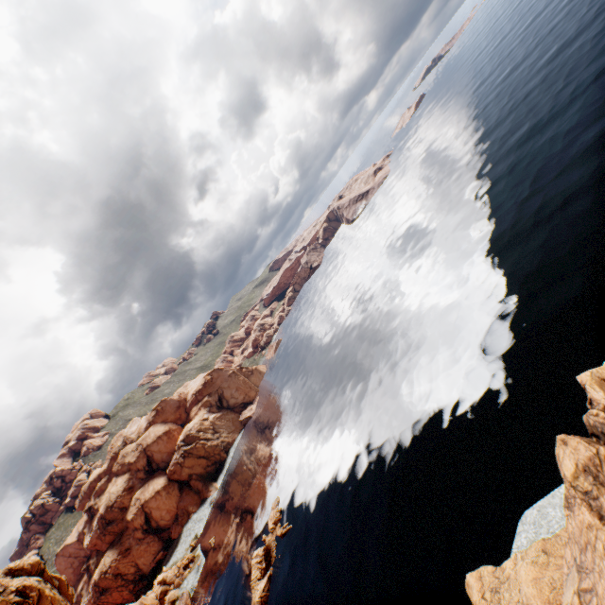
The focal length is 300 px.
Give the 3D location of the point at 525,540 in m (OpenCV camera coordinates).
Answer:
(16.42, 17.54, 22.31)

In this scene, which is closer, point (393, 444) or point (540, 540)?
point (540, 540)

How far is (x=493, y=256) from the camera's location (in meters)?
44.0

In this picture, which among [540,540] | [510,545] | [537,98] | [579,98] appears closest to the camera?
[540,540]

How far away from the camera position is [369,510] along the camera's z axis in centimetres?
3641

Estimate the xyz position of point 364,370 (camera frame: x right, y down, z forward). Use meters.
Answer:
(11.58, 12.65, 56.59)

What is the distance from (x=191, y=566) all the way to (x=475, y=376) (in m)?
78.1

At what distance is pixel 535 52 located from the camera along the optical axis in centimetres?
7575

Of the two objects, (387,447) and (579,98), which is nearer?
(387,447)

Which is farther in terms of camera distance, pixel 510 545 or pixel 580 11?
pixel 580 11

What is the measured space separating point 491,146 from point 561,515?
230ft

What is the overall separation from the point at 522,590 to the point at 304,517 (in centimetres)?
3535

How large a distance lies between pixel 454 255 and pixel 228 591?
70296 mm

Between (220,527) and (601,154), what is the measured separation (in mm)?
96531

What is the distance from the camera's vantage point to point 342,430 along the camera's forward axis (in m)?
51.1

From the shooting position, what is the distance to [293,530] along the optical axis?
46.6 metres

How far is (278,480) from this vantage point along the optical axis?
60094mm

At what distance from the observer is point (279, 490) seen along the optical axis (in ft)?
189

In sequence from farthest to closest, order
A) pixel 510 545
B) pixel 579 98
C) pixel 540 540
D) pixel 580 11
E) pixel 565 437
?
pixel 580 11
pixel 579 98
pixel 510 545
pixel 540 540
pixel 565 437

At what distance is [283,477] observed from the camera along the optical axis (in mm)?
59156

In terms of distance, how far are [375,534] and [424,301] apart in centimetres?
3488

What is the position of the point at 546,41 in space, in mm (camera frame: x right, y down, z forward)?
(59576, -63725, 73750)

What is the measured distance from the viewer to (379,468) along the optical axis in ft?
128
